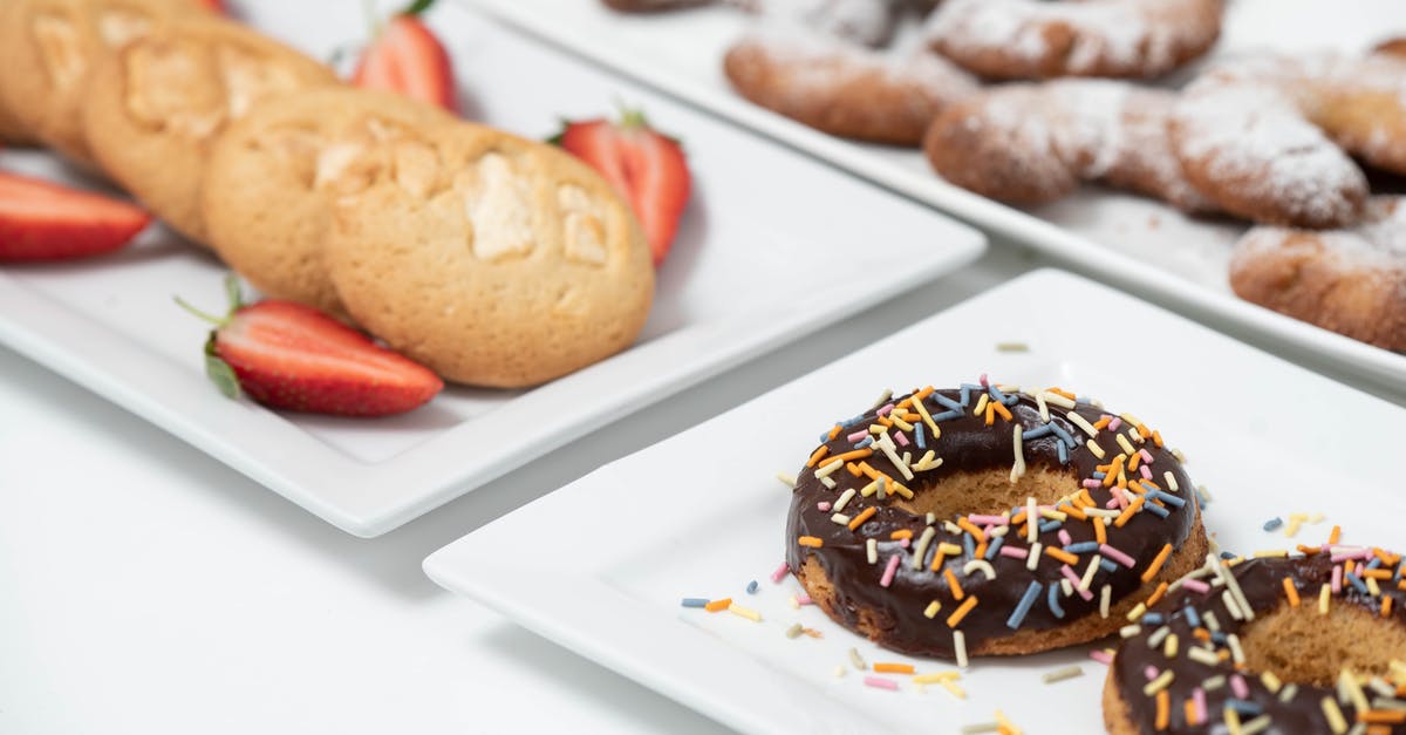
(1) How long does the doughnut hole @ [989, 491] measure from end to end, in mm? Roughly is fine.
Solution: From one end to the other, the doughnut hole @ [989, 491] is roughly 34 mm.
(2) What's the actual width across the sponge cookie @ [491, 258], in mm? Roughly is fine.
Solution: The breadth of the sponge cookie @ [491, 258] is about 70 mm.
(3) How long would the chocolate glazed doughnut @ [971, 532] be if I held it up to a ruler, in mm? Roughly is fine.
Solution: The length of the chocolate glazed doughnut @ [971, 532] is about 73 mm.
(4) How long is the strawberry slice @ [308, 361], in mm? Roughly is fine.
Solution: From one end to the other, the strawberry slice @ [308, 361] is roughly 57 mm.
